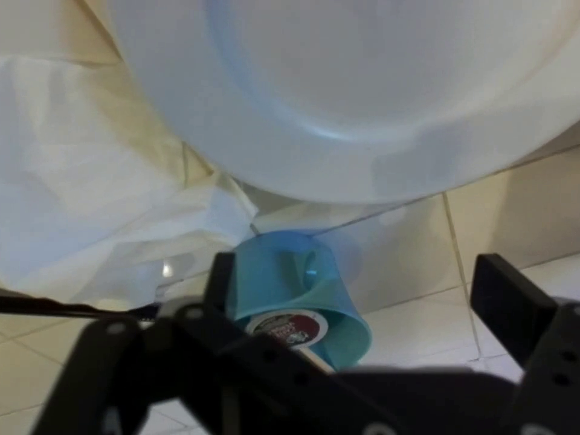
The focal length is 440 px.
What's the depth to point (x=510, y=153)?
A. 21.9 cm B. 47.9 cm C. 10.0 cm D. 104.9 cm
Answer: A
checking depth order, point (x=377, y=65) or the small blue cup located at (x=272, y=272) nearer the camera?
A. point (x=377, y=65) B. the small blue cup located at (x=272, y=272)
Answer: A
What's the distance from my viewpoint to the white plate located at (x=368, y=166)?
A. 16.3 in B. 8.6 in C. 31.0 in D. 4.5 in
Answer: B
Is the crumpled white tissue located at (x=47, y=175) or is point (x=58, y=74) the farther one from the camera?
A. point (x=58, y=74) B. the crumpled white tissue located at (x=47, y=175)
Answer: B
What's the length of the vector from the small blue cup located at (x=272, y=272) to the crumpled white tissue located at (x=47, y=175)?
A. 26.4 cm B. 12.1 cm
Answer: B
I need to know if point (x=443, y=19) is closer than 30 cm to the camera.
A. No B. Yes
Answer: B
